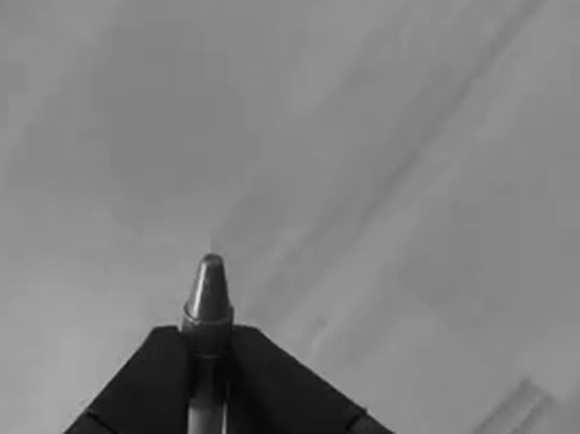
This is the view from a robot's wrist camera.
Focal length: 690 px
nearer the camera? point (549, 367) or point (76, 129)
point (76, 129)
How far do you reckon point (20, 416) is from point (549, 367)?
12.5 cm
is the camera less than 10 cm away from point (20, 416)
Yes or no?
no
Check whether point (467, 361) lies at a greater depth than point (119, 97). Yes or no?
yes
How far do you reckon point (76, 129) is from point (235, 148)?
3.4 cm
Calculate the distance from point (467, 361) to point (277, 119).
7.2 cm
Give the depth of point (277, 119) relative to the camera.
14.8 cm
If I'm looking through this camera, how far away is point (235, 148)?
14.9 cm
